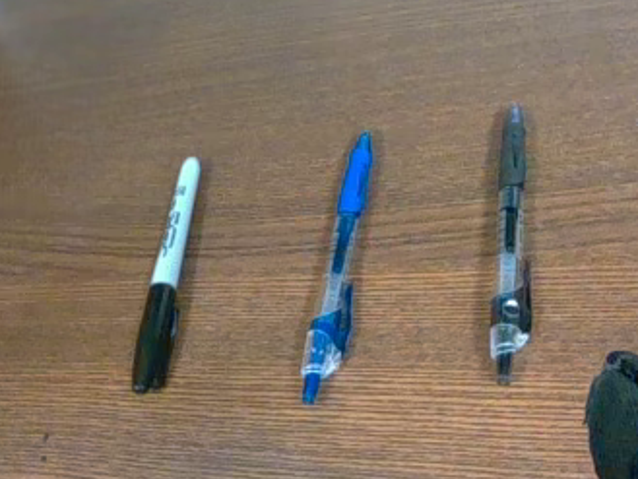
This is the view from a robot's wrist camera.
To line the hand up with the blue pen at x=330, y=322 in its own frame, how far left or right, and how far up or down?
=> right: 1.4 cm; down: 9.5 cm
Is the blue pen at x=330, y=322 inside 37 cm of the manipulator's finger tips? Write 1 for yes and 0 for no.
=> 1
